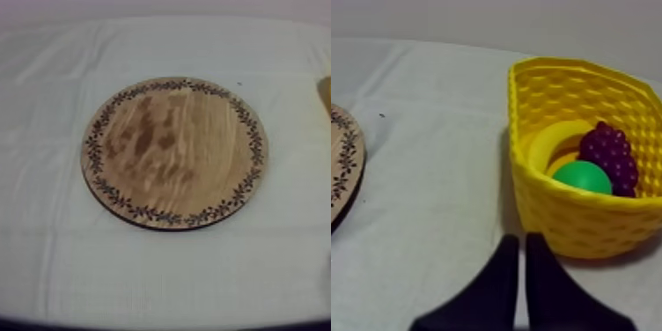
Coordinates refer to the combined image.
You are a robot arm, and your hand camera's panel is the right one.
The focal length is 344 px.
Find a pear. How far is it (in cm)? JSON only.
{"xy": [583, 176], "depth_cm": 32.5}
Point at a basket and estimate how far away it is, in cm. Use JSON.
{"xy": [583, 222], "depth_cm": 26.1}
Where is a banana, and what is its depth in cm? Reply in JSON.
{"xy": [552, 141], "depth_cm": 39.1}
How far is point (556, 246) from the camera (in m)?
0.300
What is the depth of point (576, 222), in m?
0.263
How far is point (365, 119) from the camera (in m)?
0.415
